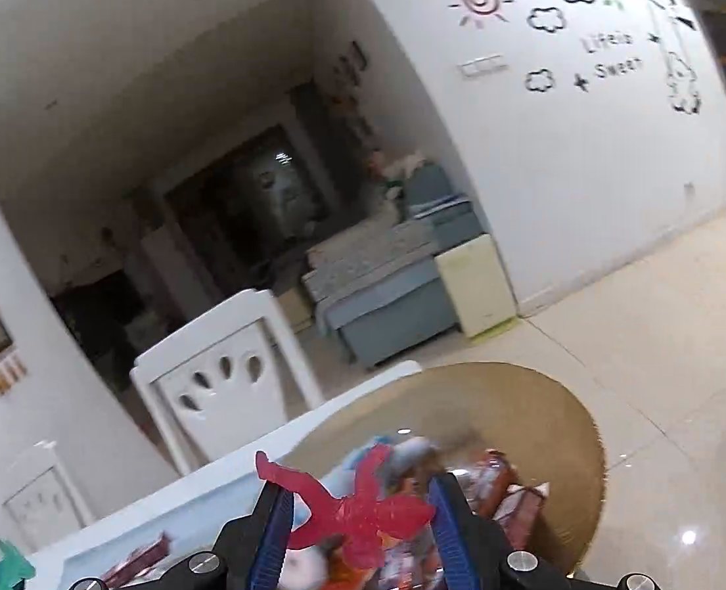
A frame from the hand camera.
### From where the camera is, is the spot at x=125, y=380 the more distant one compared to the spot at x=436, y=347? Write 1 for yes and 0 for no.
1

### Please tell me the depth of the spot at x=393, y=321 as seen from the camera. Reply in plain English.
The spot at x=393, y=321 lies at roughly 7.0 feet from the camera.

### Please report the distance between the lens and the spot at x=474, y=127. Reply in plain English.
The spot at x=474, y=127 is at a depth of 5.9 feet.

### Say the depth of the spot at x=607, y=376. Reply in plain English.
The spot at x=607, y=376 is at a depth of 4.4 feet.

### How far does the camera sit from the spot at x=136, y=250? Reply in plain English.
From the lens, the spot at x=136, y=250 is about 15.6 feet away.

